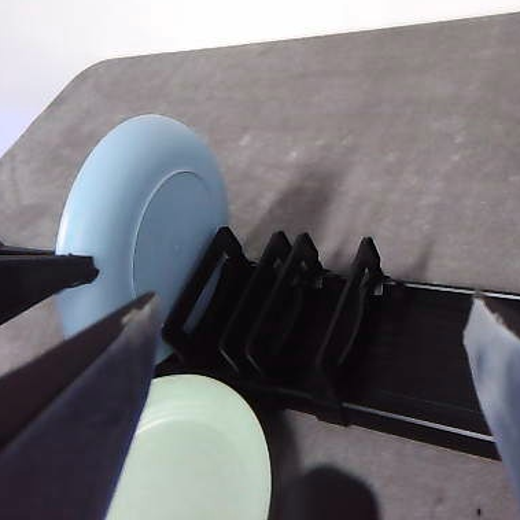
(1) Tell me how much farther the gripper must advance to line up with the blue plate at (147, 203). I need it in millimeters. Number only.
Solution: 262
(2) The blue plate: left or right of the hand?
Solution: left
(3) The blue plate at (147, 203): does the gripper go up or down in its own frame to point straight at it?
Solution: down
